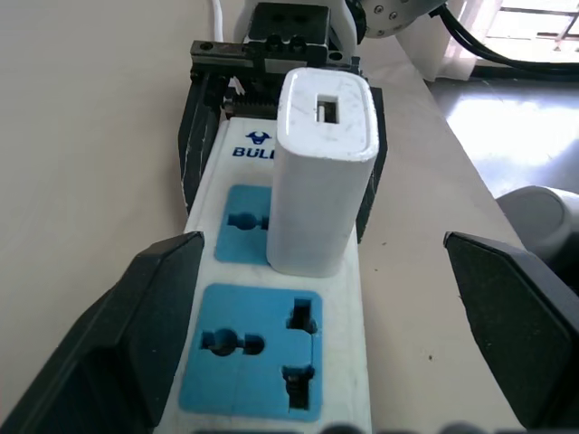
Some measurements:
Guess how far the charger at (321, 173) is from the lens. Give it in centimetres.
Depth: 7.7 centimeters.
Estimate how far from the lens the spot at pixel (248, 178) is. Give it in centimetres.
13.2 centimeters from the camera.
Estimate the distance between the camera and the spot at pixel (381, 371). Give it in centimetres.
The camera is 12.2 centimeters from the spot at pixel (381, 371).
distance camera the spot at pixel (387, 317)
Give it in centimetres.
13.6 centimeters, roughly.
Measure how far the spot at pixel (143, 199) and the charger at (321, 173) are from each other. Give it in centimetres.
My estimate is 11.4 centimeters.
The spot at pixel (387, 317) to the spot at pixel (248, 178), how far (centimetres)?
7.4 centimeters
